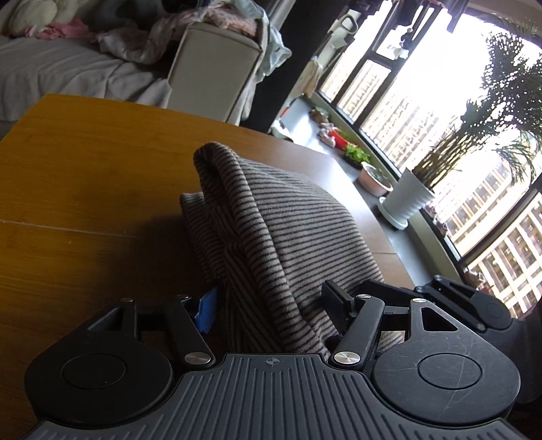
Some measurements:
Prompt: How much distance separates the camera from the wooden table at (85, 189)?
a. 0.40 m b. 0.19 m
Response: b.

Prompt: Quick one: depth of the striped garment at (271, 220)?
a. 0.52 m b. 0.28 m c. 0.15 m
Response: c.

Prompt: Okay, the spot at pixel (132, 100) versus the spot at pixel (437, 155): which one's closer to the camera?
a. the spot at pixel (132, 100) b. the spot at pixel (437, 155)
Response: a.

